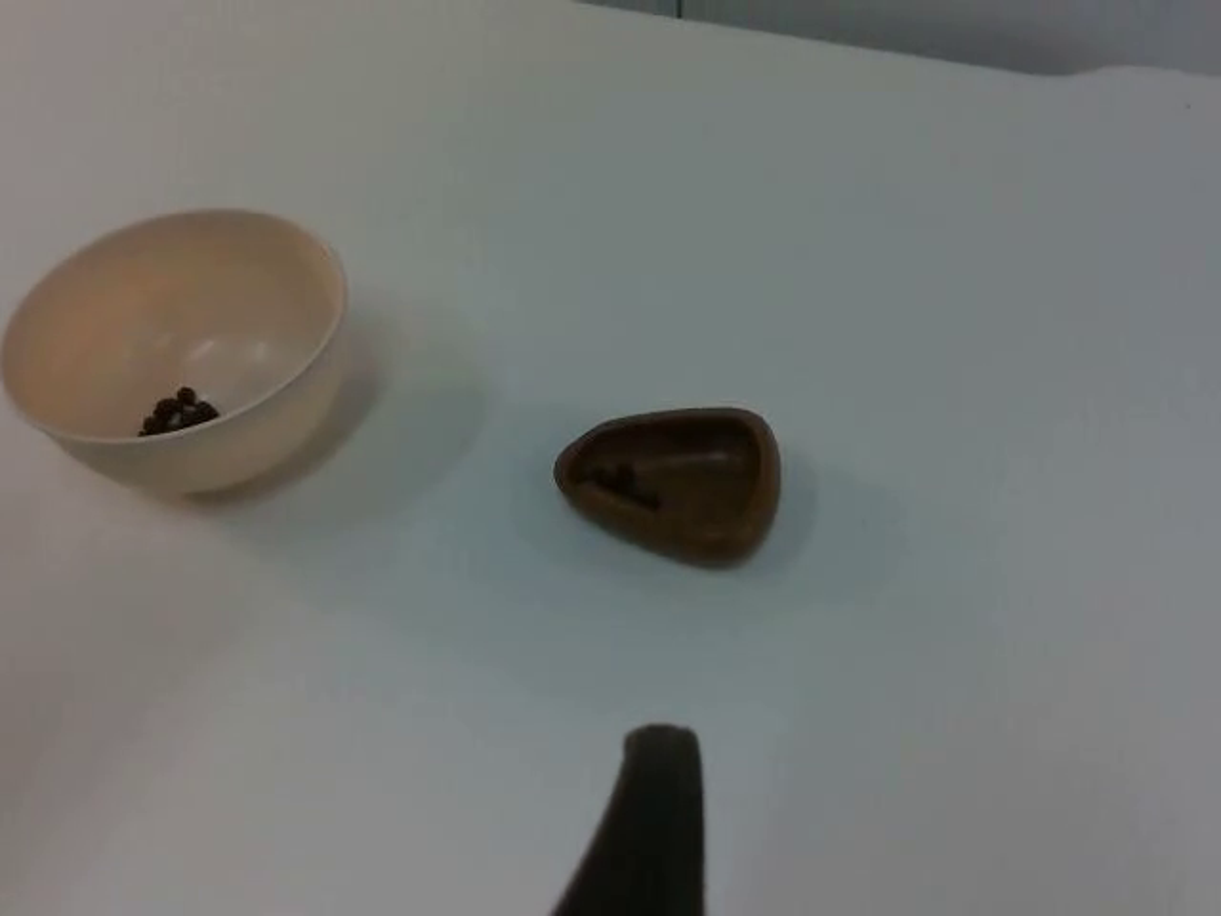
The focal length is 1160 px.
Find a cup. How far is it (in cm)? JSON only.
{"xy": [678, 483], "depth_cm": 49.7}
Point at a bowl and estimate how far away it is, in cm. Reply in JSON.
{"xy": [189, 287], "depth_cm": 55.8}
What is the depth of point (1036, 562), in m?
0.467
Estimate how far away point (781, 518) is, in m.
0.490
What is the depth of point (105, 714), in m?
0.449
